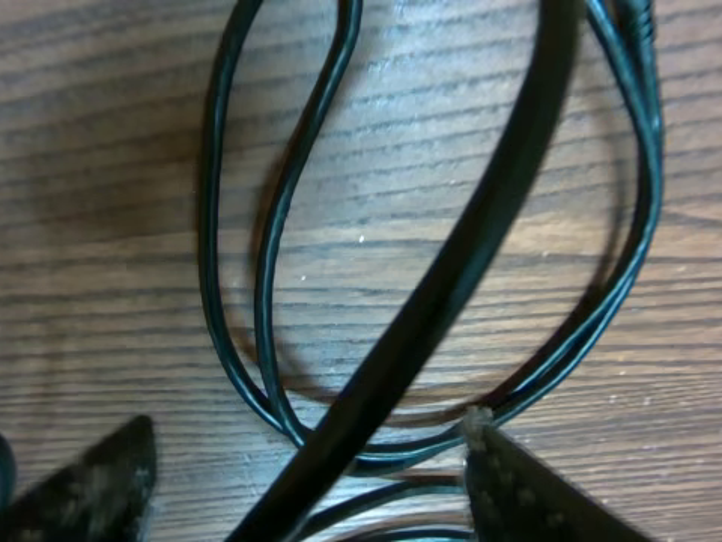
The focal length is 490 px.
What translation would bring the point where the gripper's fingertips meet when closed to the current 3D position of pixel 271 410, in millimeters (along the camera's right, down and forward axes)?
(-18, 8, 51)

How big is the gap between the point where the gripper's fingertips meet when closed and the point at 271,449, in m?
0.067

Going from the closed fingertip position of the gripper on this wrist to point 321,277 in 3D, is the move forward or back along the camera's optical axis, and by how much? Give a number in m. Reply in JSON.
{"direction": "forward", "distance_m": 0.044}

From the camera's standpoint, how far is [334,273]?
0.455ft

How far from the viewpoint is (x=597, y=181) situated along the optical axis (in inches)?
5.65

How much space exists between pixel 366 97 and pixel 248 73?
3.0cm

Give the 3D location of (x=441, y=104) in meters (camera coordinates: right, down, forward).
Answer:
(0.021, -0.043, 0.129)

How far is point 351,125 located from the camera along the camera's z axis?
12.7 centimetres

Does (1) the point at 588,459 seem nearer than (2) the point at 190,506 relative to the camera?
No

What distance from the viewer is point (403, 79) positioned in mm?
125

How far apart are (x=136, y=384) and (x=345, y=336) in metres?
0.064

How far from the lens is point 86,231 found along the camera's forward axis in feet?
0.404

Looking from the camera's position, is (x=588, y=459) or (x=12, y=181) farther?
(x=588, y=459)

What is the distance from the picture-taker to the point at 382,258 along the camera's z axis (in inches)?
5.51

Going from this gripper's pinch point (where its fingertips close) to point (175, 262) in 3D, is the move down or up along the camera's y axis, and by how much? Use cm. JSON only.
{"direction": "up", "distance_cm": 3.6}

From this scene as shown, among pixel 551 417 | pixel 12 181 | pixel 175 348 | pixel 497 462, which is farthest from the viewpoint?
pixel 551 417

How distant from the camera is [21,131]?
0.113m

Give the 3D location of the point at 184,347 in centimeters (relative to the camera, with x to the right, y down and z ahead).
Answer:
(-5.2, 2.2, 13.8)

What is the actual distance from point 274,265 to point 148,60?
59mm

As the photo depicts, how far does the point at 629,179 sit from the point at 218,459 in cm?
14.9

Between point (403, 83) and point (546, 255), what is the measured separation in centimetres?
6.5

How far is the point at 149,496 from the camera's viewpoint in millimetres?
89

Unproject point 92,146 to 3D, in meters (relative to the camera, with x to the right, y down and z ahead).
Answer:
(-0.067, -0.031, 0.117)

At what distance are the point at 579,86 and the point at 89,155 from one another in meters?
0.129

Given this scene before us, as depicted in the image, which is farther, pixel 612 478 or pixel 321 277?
pixel 612 478

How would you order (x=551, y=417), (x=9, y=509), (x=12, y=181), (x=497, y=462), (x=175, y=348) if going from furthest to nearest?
(x=551, y=417) → (x=175, y=348) → (x=12, y=181) → (x=497, y=462) → (x=9, y=509)

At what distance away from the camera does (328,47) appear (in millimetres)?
120
